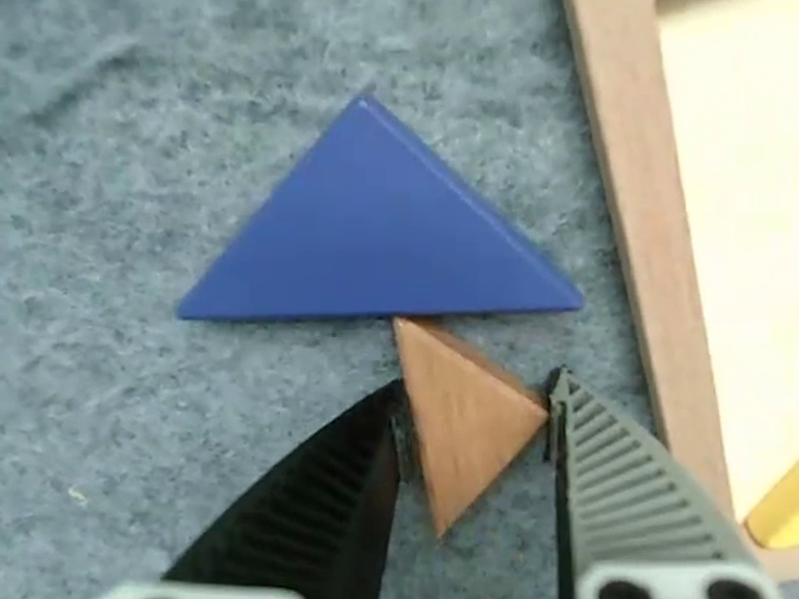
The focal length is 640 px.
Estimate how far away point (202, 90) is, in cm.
9.8
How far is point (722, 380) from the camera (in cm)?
11.4
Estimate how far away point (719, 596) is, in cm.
7.6
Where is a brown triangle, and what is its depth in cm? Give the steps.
Position in the image: (465, 425)
Opposite edges: (413, 427), (544, 402)
Span in pixels = √((544 - 413)² + (427 - 402)²) = 133 px
True span ≈ 2.3 cm
Depth = focal length · true span / span in pixels = 640 · 2.3 / 133 = 11.1 cm
